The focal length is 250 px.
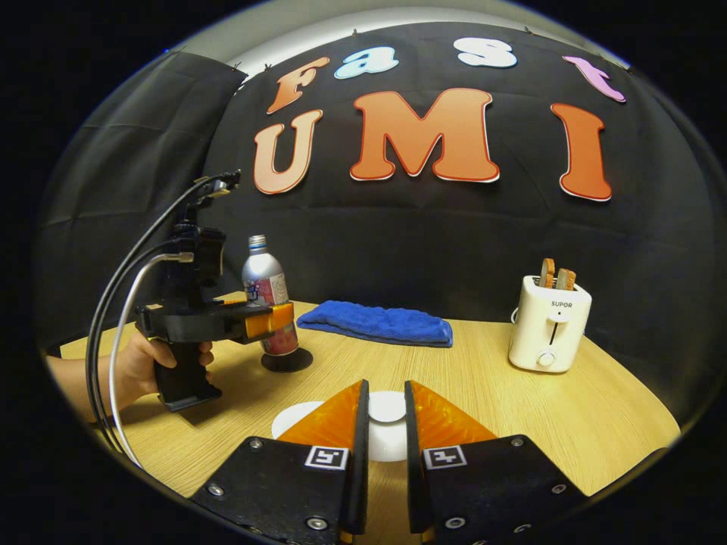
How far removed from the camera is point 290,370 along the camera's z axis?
1.216 feet

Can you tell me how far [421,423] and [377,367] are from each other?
324 millimetres

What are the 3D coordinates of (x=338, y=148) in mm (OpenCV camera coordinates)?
(-76, -394, 598)

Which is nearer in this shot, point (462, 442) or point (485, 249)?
point (462, 442)

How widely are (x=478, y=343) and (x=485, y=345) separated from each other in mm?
18

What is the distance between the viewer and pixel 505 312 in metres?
0.526

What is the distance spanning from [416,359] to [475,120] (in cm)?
61.5

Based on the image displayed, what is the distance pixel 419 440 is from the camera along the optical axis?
7.6 cm

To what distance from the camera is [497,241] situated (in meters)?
0.485

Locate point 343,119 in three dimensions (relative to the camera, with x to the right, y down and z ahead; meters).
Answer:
(-0.070, -0.509, 0.574)

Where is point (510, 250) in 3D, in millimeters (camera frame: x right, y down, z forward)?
(330, -58, 475)

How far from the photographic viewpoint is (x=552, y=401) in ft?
0.716

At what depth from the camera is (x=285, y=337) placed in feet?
1.086

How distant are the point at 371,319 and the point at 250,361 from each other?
0.297m

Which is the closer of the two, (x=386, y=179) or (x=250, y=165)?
(x=386, y=179)

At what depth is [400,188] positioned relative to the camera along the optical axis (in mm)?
556

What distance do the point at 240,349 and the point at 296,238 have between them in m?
0.413

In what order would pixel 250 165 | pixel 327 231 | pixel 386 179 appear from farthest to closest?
pixel 250 165 → pixel 327 231 → pixel 386 179

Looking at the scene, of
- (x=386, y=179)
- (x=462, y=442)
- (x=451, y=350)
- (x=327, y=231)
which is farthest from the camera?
(x=327, y=231)

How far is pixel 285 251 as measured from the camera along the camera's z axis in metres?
0.742

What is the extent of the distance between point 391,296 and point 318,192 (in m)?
0.391

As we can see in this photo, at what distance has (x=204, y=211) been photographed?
0.910 m

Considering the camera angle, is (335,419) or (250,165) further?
(250,165)
